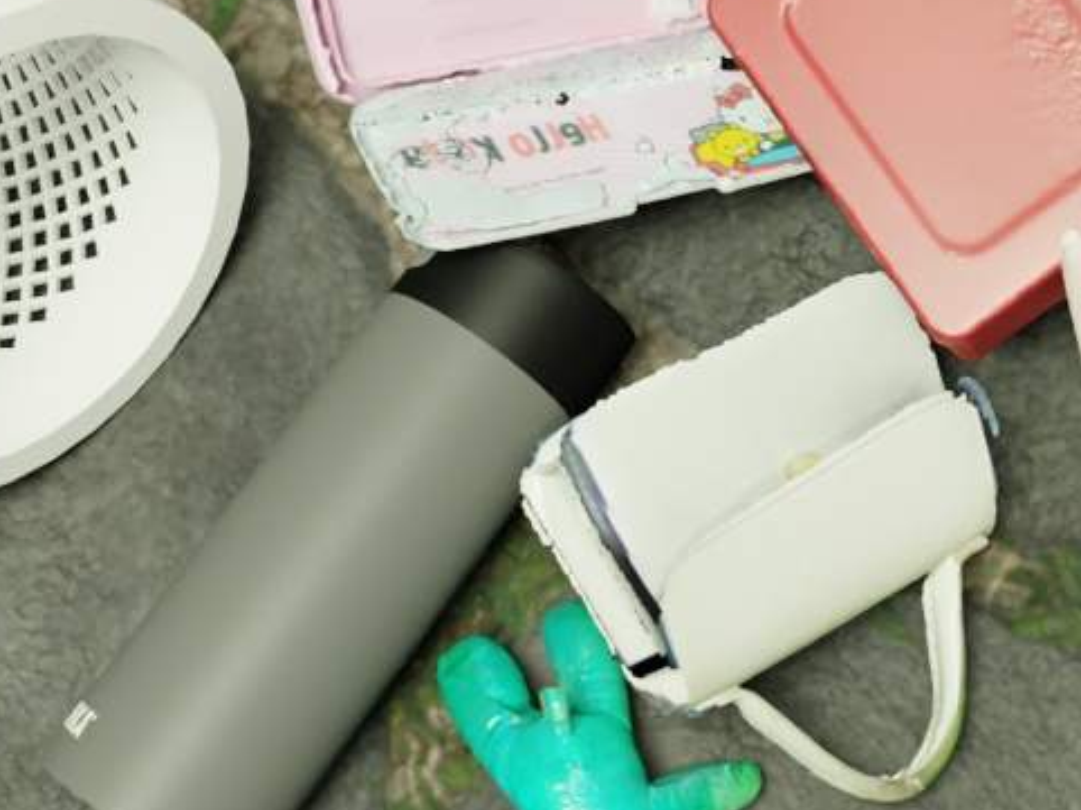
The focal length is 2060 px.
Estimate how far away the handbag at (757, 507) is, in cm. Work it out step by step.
Opposite edges: (666, 367), (930, 786)
True size ≈ 17.4 cm
Size in the image = √((930 − 666)² + (786 − 367)²) = 495 px
Distance from the camera = focal length × true size / size in the image = 2060 × 17.4 / 495 = 72.4 cm
